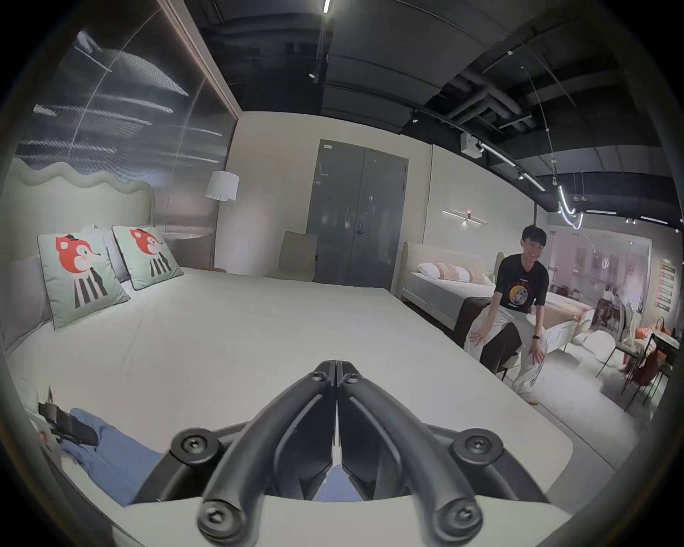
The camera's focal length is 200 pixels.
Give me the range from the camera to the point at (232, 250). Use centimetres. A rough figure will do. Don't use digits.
two hundred seventy centimetres
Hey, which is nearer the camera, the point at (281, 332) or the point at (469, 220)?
the point at (281, 332)
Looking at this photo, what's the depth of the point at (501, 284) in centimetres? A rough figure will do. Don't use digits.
one hundred twenty-eight centimetres
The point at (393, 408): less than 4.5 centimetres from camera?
no
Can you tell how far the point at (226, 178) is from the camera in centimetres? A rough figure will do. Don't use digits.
one hundred eighty-one centimetres
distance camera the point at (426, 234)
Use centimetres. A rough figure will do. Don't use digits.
three hundred fifteen centimetres
